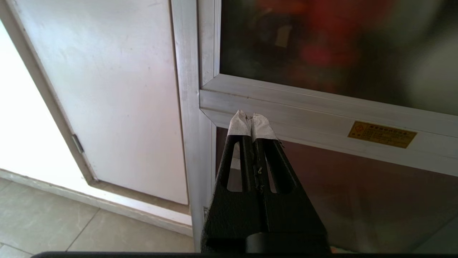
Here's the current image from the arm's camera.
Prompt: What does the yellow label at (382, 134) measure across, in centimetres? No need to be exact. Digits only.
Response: 3

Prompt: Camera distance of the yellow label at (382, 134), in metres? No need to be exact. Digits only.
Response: 0.36

